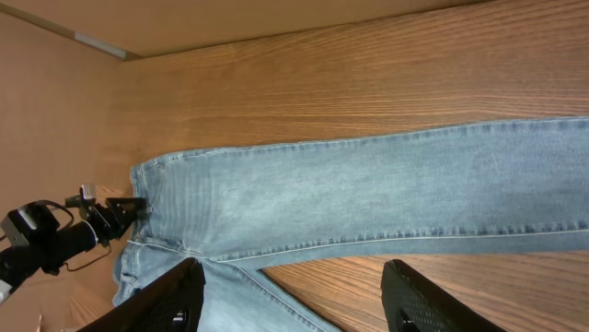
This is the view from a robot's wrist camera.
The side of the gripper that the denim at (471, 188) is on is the right.
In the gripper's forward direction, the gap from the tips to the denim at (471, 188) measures 26.0 cm.
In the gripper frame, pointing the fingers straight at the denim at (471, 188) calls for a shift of 22.6 cm right and 11.2 cm down.
